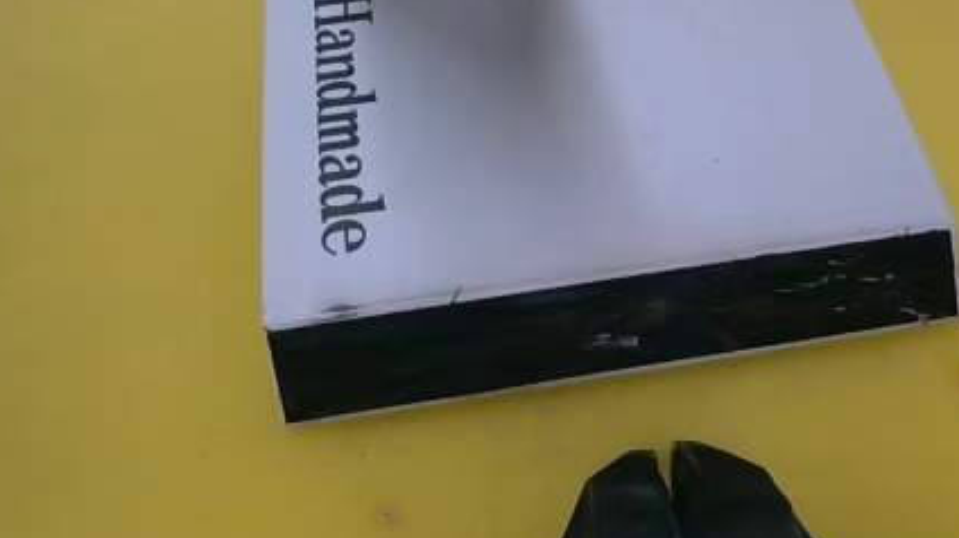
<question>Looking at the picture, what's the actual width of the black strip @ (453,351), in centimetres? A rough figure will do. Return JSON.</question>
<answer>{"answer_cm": 1}</answer>
